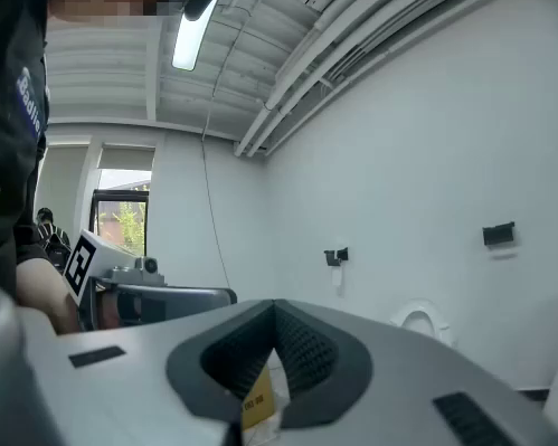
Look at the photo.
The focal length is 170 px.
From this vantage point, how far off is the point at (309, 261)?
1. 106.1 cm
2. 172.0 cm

2

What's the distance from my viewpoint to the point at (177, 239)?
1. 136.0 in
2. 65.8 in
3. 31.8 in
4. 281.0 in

2

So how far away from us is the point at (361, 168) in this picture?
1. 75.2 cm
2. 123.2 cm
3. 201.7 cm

2

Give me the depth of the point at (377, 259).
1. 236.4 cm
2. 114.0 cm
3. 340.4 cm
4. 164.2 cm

2

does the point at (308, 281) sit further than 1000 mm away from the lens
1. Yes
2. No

1

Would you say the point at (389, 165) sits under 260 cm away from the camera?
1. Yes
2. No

1

